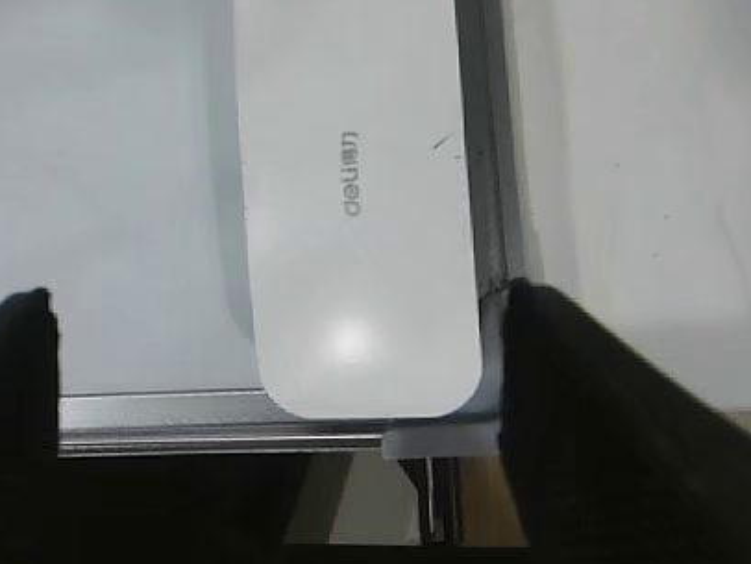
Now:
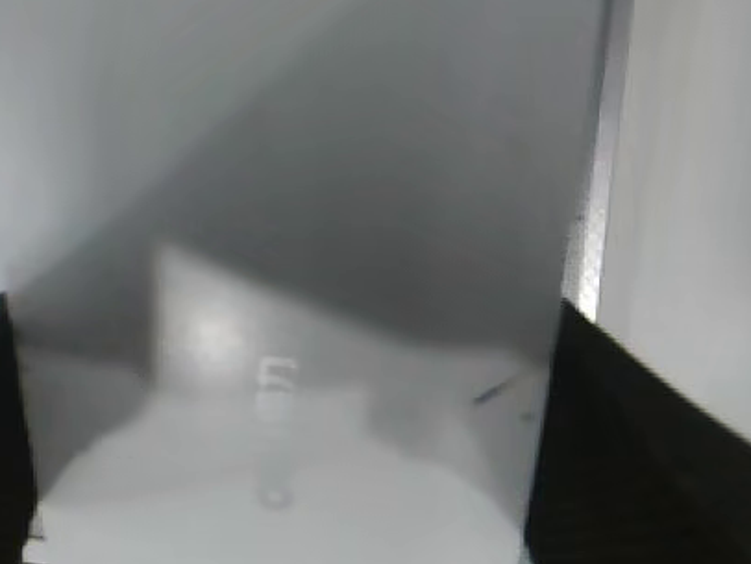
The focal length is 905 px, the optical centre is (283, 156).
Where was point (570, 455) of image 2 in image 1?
on the gripper
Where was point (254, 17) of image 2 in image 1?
out of view
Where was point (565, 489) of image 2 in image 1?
on the gripper
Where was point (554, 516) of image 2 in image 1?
on the gripper
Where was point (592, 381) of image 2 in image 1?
on the gripper
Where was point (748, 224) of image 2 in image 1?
out of view
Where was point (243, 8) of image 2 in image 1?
out of view
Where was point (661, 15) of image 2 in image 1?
out of view
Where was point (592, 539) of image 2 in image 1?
on the gripper
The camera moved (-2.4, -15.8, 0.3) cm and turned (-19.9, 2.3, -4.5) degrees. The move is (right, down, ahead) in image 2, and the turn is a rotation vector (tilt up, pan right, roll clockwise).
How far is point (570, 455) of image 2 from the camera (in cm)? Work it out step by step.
Match in image 1: it moves with the camera, so can't triangulate
Depth ~ 9.5 cm
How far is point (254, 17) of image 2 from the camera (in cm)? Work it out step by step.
Match in image 1: out of view, so can't triangulate
Depth ~ 9.7 cm
